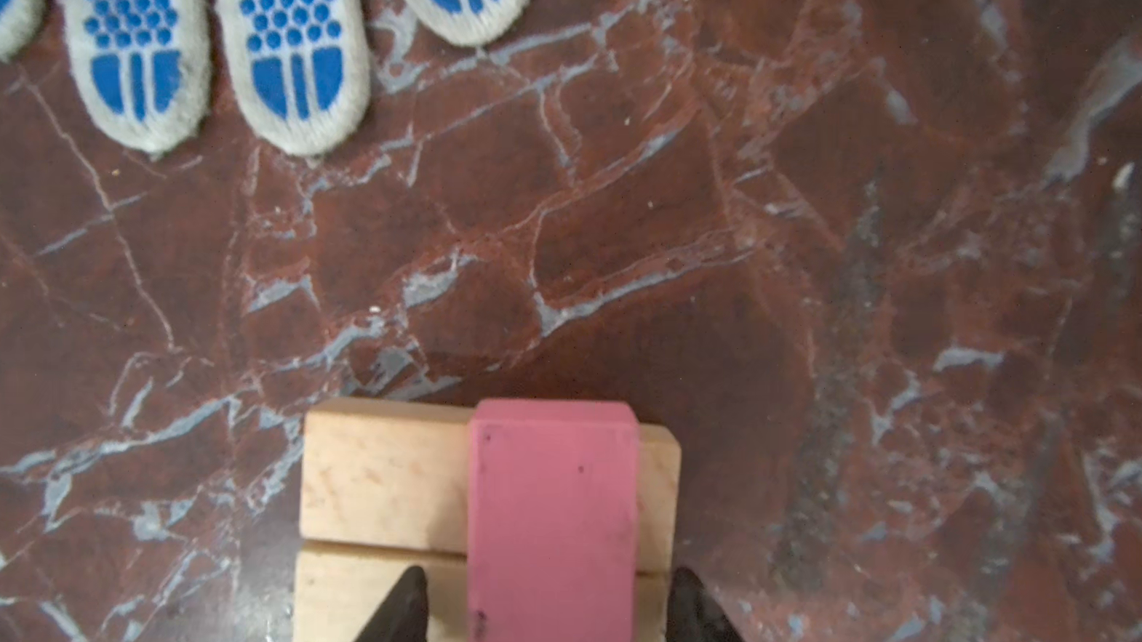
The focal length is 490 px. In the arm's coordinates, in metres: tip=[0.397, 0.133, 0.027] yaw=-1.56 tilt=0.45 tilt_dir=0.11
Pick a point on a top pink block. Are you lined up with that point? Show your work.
Top pink block: pixel (553, 511)
Going straight down, the gripper lands at: (536, 591)
Offset right in the picture ≈ 0.003 m
Offset up in the picture ≈ 0.019 m
Picture right, in the arm's axes = (cos(yaw), sin(yaw)) = (cos(-1.56), sin(-1.56)) = (0.011, -1.000)
Picture up, in the arm's axes = (-sin(yaw), cos(yaw)) = (1.000, 0.011)
Move = offset right · picture right + offset up · picture up = 0.003 · (0.011, -1.000) + 0.019 · (1.000, 0.011) = (0.019, -0.003) m
New position = tip + move = (0.397, 0.133) + (0.019, -0.003) = (0.416, 0.130) m
Length of the move = √(0.019² + (-0.003)²) = 0.019 m
Lined up (within 0.02 m)? 0.019 < 0.02, so yes
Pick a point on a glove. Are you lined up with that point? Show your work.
Glove: pixel (284, 20)
Going straight down, the gripper lands at: (536, 591)
Offset right in the picture ≈ -0.053 m
Offset up in the picture ≈ 0.108 m
Picture right, in the arm's axes = (cos(yaw), sin(yaw)) = (cos(-1.56), sin(-1.56)) = (0.011, -1.000)
Picture up, in the arm's axes = (-sin(yaw), cos(yaw)) = (1.000, 0.011)
Move = offset right · picture right + offset up · picture up = -0.053 · (0.011, -1.000) + 0.108 · (1.000, 0.011) = (0.107, 0.054) m
New position = tip + move = (0.397, 0.133) + (0.107, 0.054) = (0.504, 0.187) m
Length of the move = √(0.107² + 0.054²) = 0.120 m
Lined up (within 0.02 m)? 0.120 ≥ 0.02, so no
